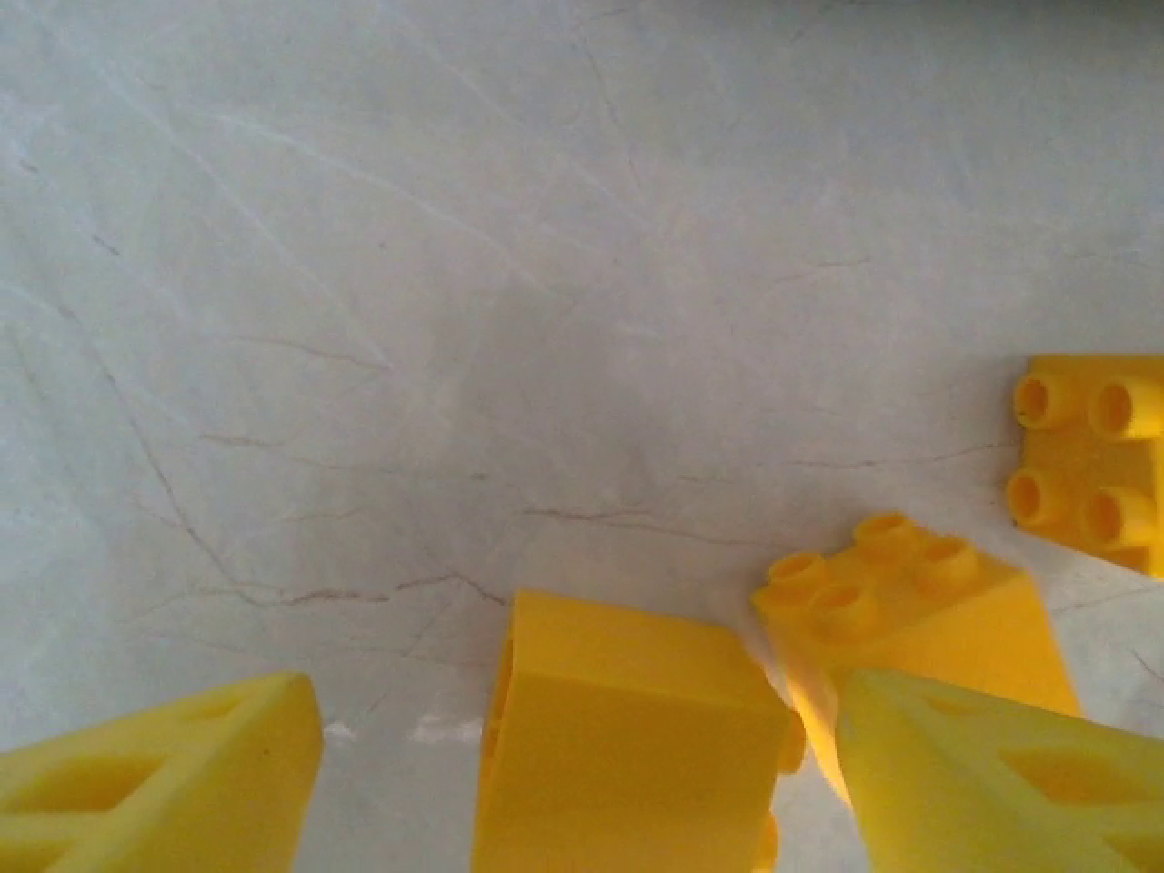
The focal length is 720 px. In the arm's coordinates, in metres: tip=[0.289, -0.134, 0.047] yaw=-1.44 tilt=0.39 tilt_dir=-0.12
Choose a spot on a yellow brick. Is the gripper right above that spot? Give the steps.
Yellow brick: pixel (619, 755)
Going straight down, the gripper lands at: (577, 709)
Error right in the picture ≈ 0.005 m
Error up in the picture ≈ -0.006 m
Picture right, in the arm's axes = (cos(yaw), sin(yaw)) = (cos(-1.44), sin(-1.44)) = (0.130, -0.991)
Picture up, in the arm's axes = (-sin(yaw), cos(yaw)) = (0.991, 0.130)
Move = error right * picture right + error up * picture up = 0.005 * (0.130, -0.991) + (-0.006) * (0.991, 0.130) = (-0.005, -0.006) m
Goal = tip + move = (0.289, -0.134) + (-0.005, -0.006) = (0.284, -0.140) m
Length of the move = sqrt((-0.005)^2 + (-0.006)^2) = 0.008 m
Lined up (within 0.02 m)? 0.008 < 0.02, so yes
